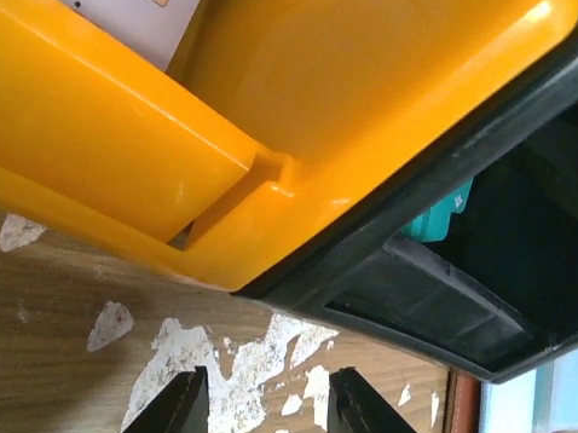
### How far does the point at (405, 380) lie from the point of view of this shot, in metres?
~0.180 metres

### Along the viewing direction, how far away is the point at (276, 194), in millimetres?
~64 millimetres

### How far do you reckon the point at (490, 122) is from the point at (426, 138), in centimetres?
~0.8 centimetres

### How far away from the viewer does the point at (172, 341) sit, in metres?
~0.109 metres

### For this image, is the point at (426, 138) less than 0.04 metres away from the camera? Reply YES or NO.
NO

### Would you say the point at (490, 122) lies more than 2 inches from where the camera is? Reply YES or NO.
YES

